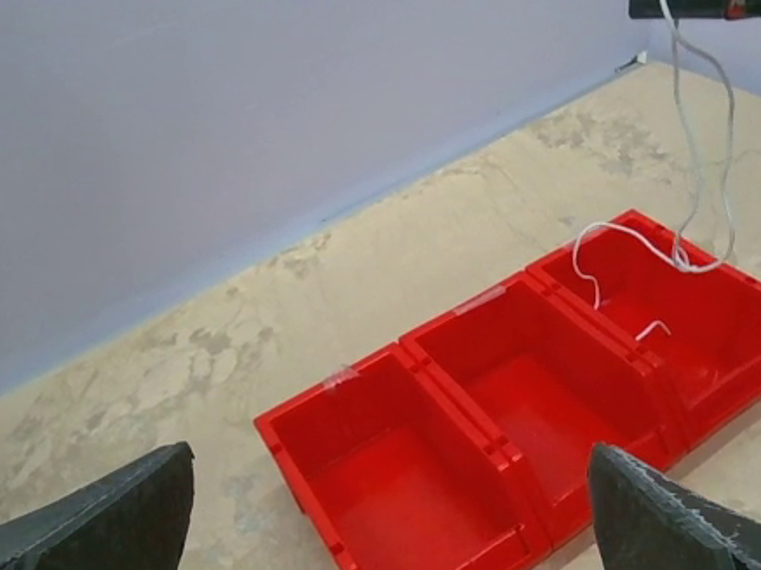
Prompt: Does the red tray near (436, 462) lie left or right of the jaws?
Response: To bring the tool in line with the red tray near (436, 462), nudge it right.

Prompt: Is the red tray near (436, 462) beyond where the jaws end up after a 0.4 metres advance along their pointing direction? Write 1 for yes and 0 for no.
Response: 0

